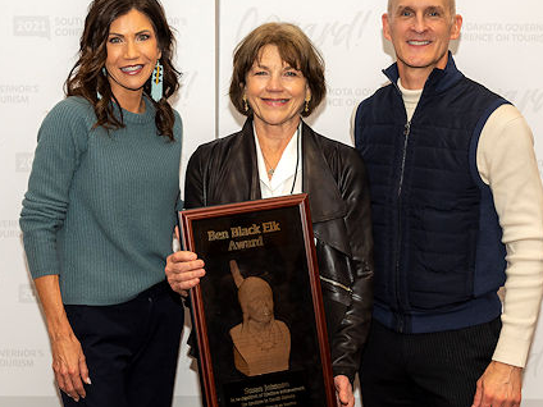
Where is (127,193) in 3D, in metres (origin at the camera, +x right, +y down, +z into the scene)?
(-0.47, -0.03, 2.20)

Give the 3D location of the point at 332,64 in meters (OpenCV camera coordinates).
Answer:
(0.28, -0.64, 3.13)

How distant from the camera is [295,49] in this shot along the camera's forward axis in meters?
2.07

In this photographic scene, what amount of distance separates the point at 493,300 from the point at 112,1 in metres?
1.56

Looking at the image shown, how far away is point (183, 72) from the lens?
3.12 metres

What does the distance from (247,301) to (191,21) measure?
1.58 m

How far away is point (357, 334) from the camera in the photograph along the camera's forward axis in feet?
6.84

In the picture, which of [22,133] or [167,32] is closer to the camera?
[167,32]

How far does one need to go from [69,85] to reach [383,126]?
41.4 inches

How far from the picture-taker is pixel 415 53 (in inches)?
84.1

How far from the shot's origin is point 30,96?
3.11 meters

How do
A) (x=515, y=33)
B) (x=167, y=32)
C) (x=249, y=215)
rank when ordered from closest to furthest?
(x=249, y=215) → (x=167, y=32) → (x=515, y=33)

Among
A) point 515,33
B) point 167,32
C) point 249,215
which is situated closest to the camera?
point 249,215

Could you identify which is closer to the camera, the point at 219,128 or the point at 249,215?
the point at 249,215

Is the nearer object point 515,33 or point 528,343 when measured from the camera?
point 528,343

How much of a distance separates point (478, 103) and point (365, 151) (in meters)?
0.41

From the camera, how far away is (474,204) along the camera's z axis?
2.13 m

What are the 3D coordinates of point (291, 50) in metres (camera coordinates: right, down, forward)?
(0.06, -0.46, 2.06)

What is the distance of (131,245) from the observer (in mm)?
2233

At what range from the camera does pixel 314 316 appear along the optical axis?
202cm

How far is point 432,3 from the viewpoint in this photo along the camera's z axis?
2.12m

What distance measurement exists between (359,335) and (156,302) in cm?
70

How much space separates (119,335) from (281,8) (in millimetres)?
1656
